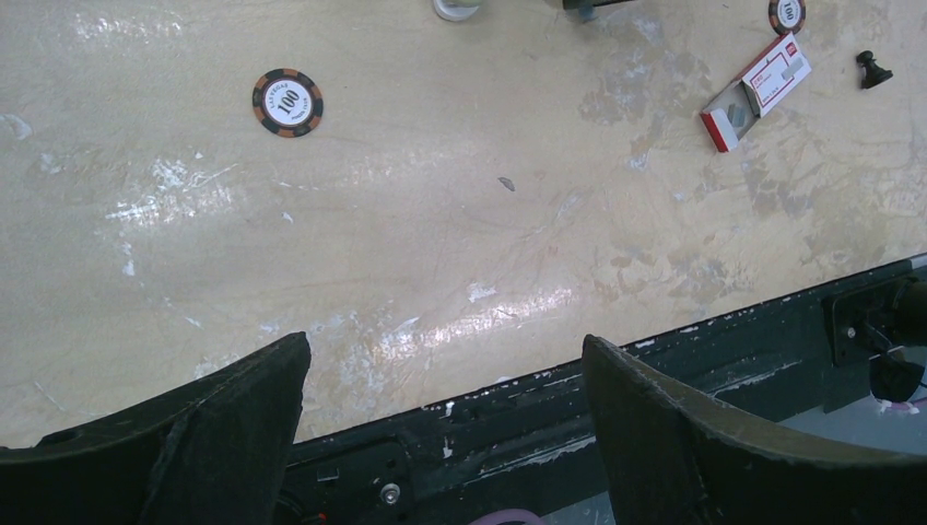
<question>Could you tell me whether the poker chip located at (288, 104) would fit into a gap 2.5 inches wide?</question>
<answer>Yes.</answer>
<question>I want to know how far the box located at (771, 77) is from the poker chip located at (288, 104). In inches, please. No need to be exact.</question>
<answer>15 inches.</answer>
<question>Next: the box located at (771, 77) or the poker chip located at (288, 104), which is closer to the camera?</question>
<answer>The poker chip.</answer>
